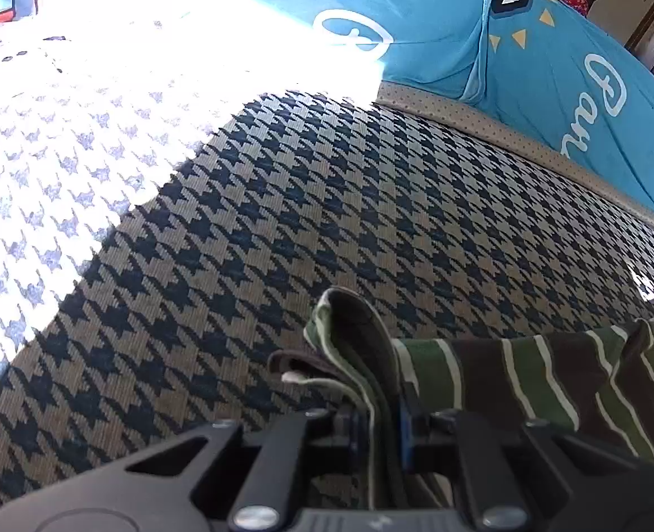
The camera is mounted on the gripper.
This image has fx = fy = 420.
> Need to know the nearer one: the point at [563, 111] or the point at [443, 221].
Should be the point at [443, 221].
> Judging from the image, how far is the point at [150, 125] from the point at [120, 438]? Use cm. No need to be exact.
They're about 21 centimetres apart.
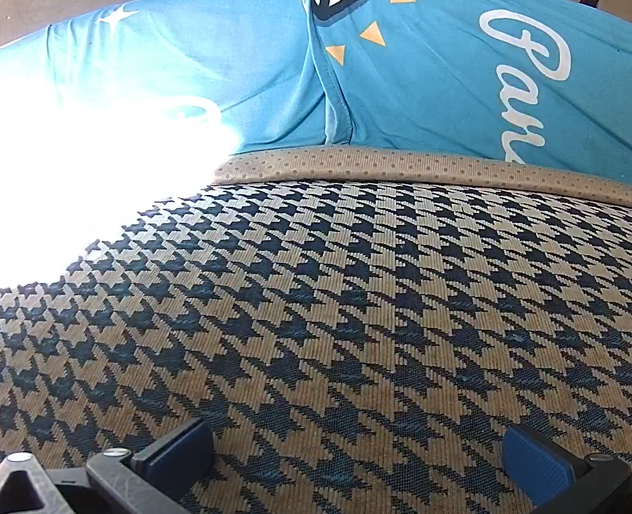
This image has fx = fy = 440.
> Need to know the nearer one: the point at [591, 139] or the point at [202, 497].
Should be the point at [202, 497].
> Judging from the image, how far is the point at [202, 497] from the point at [123, 166]? Use cm. No need to be exact.
They're about 32 centimetres apart.
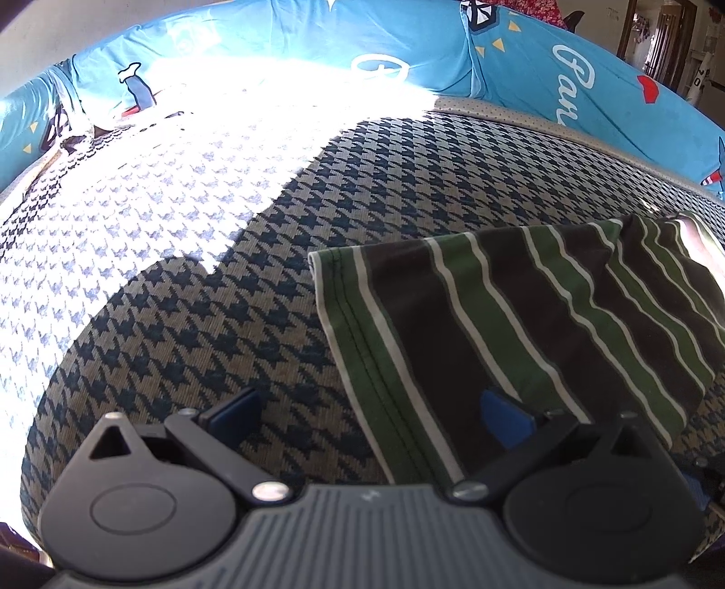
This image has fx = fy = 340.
> Need to know the nearer one: the point at [578, 152] or the point at [396, 244].
Should be the point at [396, 244].
> Judging from the image, how far is the point at [330, 164] from the point at [396, 244]? Use cm. No need to be exact.
They're about 13 centimetres apart.
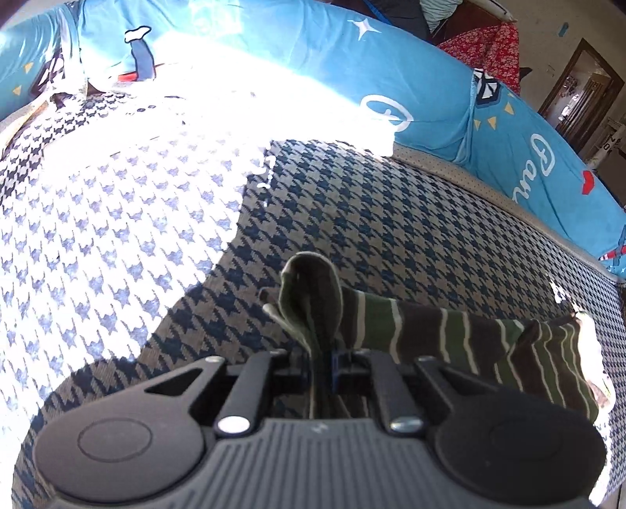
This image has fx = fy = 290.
> Need to know the nearer one: the point at [526, 277] or the point at [323, 229].
Should be the point at [323, 229].
> Judging from the image, how far is the point at [526, 277] from the point at [397, 146]? Use cm. No need to be exact.
They're about 27 centimetres apart.
